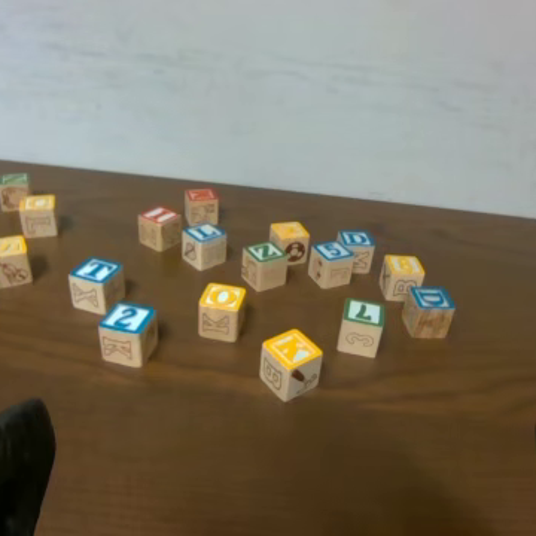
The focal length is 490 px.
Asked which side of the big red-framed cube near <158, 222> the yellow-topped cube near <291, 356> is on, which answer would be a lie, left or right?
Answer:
left
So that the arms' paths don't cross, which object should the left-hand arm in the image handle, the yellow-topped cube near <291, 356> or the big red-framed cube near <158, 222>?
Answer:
the big red-framed cube
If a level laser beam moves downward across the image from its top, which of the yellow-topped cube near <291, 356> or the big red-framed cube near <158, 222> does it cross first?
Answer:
the big red-framed cube
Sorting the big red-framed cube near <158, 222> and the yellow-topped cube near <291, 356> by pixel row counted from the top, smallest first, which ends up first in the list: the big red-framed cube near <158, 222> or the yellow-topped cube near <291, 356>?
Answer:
the big red-framed cube
